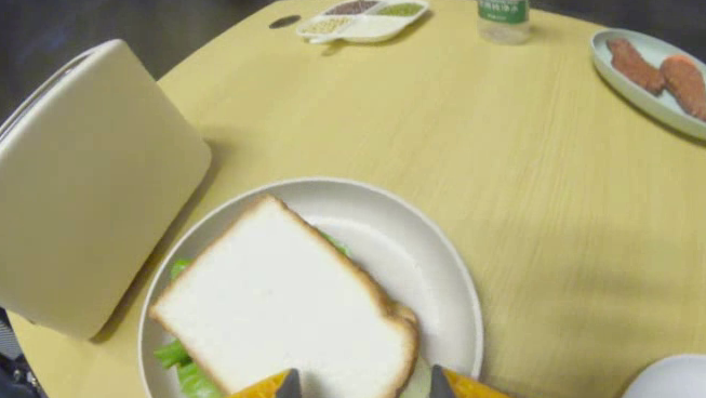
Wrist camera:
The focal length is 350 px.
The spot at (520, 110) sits 0.282 m from the camera.
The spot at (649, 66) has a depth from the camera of 0.268 m.
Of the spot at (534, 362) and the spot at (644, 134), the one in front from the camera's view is the spot at (534, 362).
